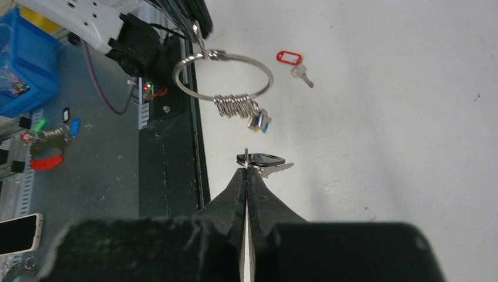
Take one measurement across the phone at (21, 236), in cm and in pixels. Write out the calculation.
Actual size ≈ 8.1 cm
Endpoints: (19, 217), (23, 252)
Size in the image = √((23 − 19)² + (252 − 217)²) = 35 px
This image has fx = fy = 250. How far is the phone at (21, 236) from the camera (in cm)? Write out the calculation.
Depth = focal length × actual size / size in the image = 250 × 8.1 / 35 = 57.9 cm
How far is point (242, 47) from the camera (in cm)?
49.6
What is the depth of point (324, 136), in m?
0.390
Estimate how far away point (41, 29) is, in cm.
75.8
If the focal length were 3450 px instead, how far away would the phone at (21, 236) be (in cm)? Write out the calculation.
Depth = focal length × actual size / size in the image = 3450 × 8.1 / 35 = 798.4 cm
